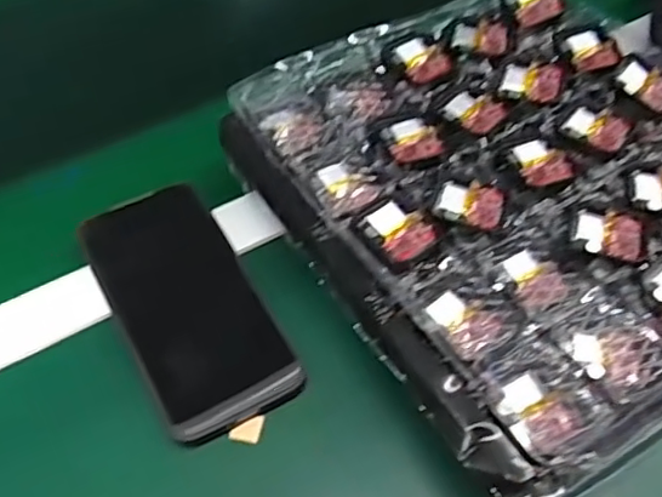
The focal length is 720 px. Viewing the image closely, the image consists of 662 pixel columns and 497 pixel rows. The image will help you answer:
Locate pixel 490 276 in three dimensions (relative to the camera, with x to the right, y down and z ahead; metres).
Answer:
(0.085, 0.015, 0.381)

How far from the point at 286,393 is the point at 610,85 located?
28.1 centimetres

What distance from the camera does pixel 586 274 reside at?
15.16 inches

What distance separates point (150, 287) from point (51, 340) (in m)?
0.06

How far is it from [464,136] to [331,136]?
0.08 metres

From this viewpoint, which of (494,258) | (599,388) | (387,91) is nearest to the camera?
(599,388)

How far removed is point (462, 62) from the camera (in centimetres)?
48.3

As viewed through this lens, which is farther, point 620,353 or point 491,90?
point 491,90

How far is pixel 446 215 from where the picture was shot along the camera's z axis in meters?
0.40

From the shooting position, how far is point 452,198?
0.41m

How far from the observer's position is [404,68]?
47.9cm

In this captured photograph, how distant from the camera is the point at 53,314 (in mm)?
410

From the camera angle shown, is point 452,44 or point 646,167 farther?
point 452,44

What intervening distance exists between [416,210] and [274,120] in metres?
0.12

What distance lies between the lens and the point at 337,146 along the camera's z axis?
43.9 cm

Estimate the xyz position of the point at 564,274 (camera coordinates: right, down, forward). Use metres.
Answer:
(0.127, 0.014, 0.389)

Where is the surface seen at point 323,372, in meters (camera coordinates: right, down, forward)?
(-0.004, 0.071, 0.404)

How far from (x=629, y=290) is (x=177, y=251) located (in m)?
0.25

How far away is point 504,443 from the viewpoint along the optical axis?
324 millimetres

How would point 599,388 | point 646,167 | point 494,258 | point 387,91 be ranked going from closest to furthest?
point 599,388 → point 494,258 → point 646,167 → point 387,91

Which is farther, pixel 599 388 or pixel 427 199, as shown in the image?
pixel 427 199

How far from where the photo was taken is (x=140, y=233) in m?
0.43

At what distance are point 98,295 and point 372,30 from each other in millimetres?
243
